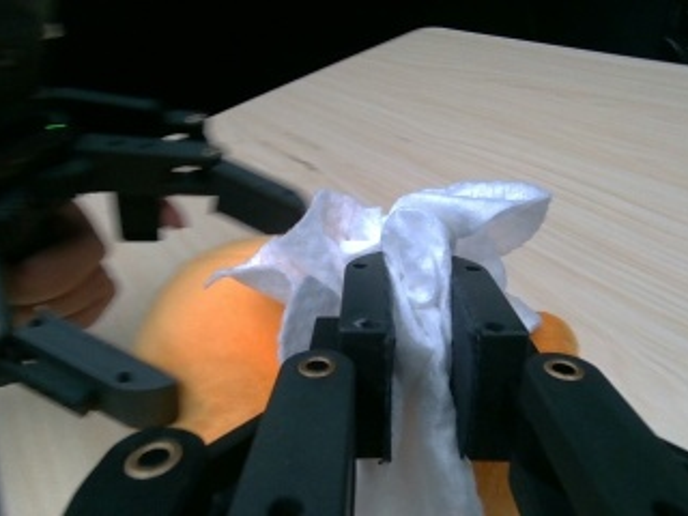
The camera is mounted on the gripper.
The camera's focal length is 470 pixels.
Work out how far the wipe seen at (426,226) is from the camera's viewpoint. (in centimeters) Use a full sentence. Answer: The wipe seen at (426,226) lies at roughly 9.6 centimeters from the camera.
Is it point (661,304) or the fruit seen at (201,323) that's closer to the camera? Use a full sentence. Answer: Checking point (661,304) against the fruit seen at (201,323), the one with less depth is the fruit seen at (201,323).
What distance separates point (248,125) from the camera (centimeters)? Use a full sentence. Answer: Seen from the camera, point (248,125) lies at a depth of 49.3 centimeters.
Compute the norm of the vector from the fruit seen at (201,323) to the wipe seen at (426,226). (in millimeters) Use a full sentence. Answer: The 3D distance between the fruit seen at (201,323) and the wipe seen at (426,226) comes to 67 millimeters.
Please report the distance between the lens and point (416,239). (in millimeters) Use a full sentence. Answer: Point (416,239) is at a depth of 95 millimeters.
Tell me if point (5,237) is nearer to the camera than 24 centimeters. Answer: Yes
